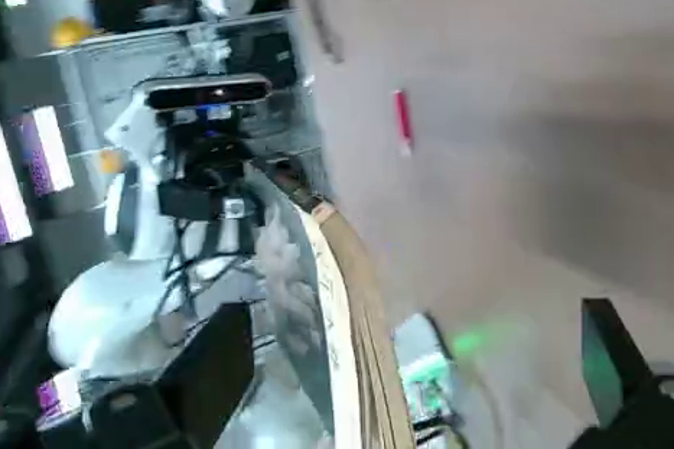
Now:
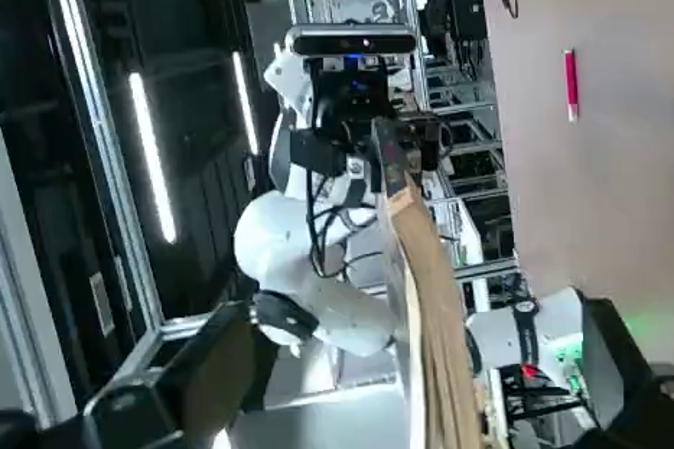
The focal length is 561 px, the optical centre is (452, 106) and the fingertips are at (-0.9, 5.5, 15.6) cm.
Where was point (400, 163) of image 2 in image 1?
[301, 189]
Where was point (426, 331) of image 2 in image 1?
[357, 328]
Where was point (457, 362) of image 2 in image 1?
[387, 361]
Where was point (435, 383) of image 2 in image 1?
[368, 381]
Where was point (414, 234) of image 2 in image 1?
[339, 238]
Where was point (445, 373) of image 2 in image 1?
[377, 372]
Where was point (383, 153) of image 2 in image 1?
[279, 184]
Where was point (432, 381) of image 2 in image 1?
[366, 380]
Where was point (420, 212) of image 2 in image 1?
[340, 220]
